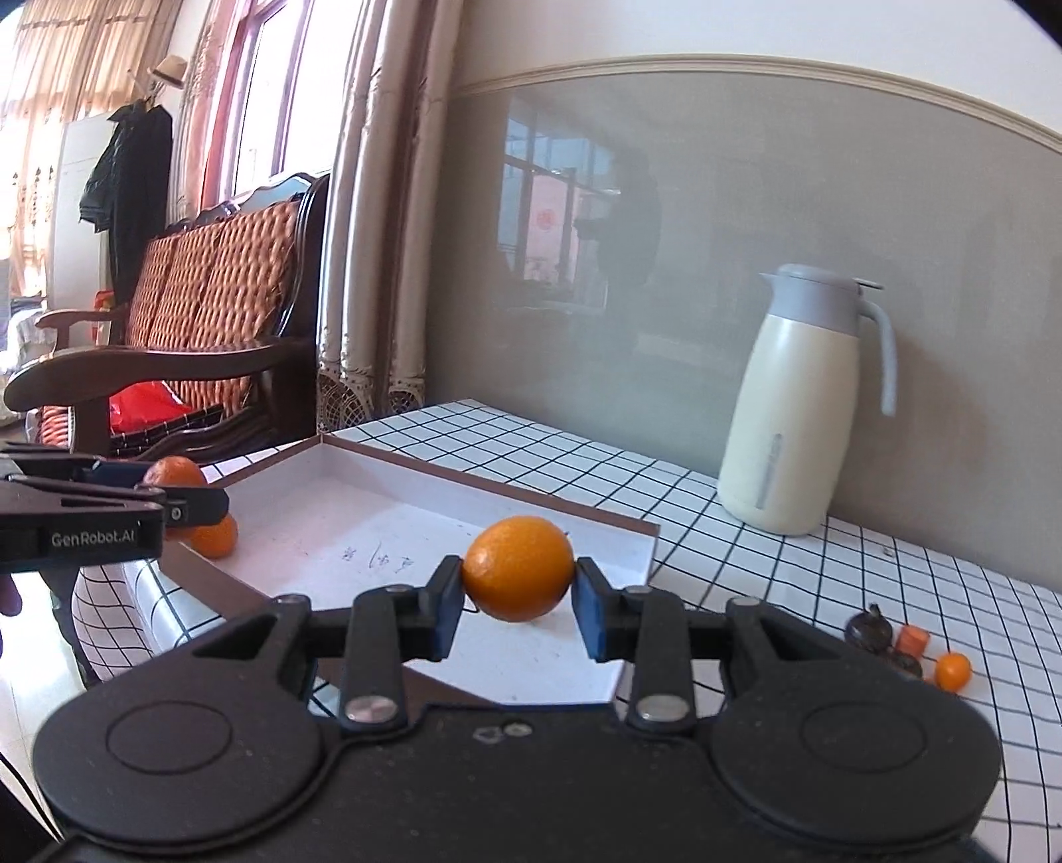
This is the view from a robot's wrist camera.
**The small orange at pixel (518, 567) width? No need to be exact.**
3 centimetres.

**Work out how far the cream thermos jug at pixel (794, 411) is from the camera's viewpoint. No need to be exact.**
43 centimetres.

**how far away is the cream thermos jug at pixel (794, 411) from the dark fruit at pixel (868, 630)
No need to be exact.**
23 centimetres.

